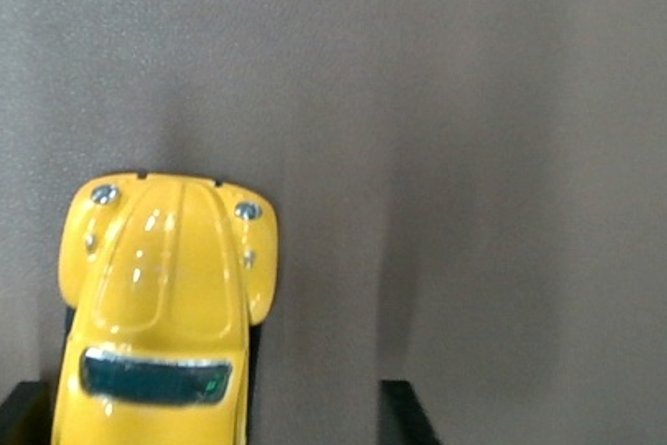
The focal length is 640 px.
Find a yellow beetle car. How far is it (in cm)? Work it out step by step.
Position in the image: (168, 257)
Opposite edges: (64, 357), (250, 372)
Size in pixels = √((250 − 64)² + (372 − 357)²) = 187 px
Physical size ≈ 3.6 cm
Depth = focal length × physical size ÷ size in pixels = 640 × 3.6 ÷ 187 = 12.3 cm
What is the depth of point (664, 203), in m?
0.16
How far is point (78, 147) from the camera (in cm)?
14.9
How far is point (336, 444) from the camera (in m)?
0.16
